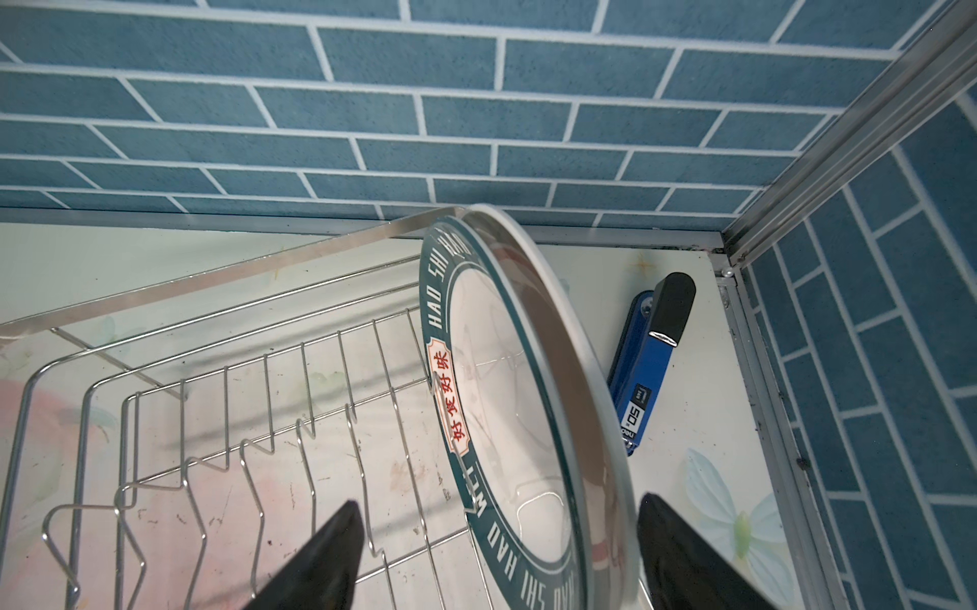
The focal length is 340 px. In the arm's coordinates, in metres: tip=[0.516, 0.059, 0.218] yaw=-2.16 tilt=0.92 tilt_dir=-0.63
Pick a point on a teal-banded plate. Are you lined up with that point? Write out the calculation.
Teal-banded plate: pixel (551, 564)
Where the gripper would land if it went straight down: (480, 505)
Offset right in the image ≈ 0.031 m
Offset up in the image ≈ -0.021 m
Image right, in the arm's axes = (cos(yaw), sin(yaw)) = (cos(-2.16), sin(-2.16)) = (-0.556, -0.831)
Image up, in the arm's axes = (-sin(yaw), cos(yaw)) = (0.831, -0.556)
Move = offset right × image right + offset up × image up = 0.031 × (-0.556, -0.831) + (-0.021) × (0.831, -0.556) = (-0.035, -0.014) m
Target = tip + move = (0.516, 0.059) + (-0.035, -0.014) = (0.481, 0.045) m
Length of the move = √((-0.035)² + (-0.014)²) = 0.038 m
Lined up (within 0.02 m)? 0.038 ≥ 0.02, so no
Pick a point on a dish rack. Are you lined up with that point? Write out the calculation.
Dish rack: pixel (296, 371)
Where the gripper would land if it went straight down: (480, 505)
Offset right in the image ≈ -0.165 m
Offset up in the image ≈ 0.099 m
Image right, in the arm's axes = (cos(yaw), sin(yaw)) = (cos(-2.16), sin(-2.16)) = (-0.556, -0.831)
Image up, in the arm's axes = (-sin(yaw), cos(yaw)) = (0.831, -0.556)
Move = offset right × image right + offset up × image up = -0.165 × (-0.556, -0.831) + 0.099 × (0.831, -0.556) = (0.174, 0.082) m
Target = tip + move = (0.516, 0.059) + (0.174, 0.082) = (0.690, 0.141) m
Length of the move = √(0.174² + 0.082²) = 0.192 m
Lined up (within 0.02 m)? 0.192 ≥ 0.02, so no
